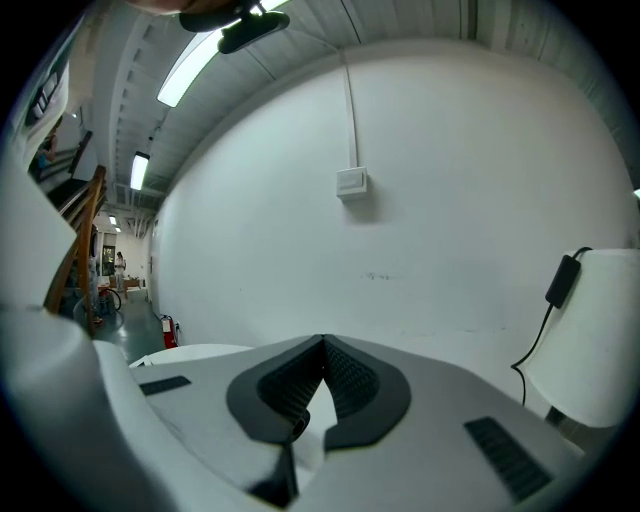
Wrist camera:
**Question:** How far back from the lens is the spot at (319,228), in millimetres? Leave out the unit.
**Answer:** 476

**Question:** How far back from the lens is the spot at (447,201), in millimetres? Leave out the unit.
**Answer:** 320

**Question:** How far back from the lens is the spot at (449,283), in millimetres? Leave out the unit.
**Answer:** 309

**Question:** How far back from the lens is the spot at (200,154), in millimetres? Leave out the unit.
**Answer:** 1175

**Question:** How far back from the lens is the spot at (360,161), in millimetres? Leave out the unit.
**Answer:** 433

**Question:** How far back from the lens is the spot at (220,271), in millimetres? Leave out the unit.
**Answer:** 710

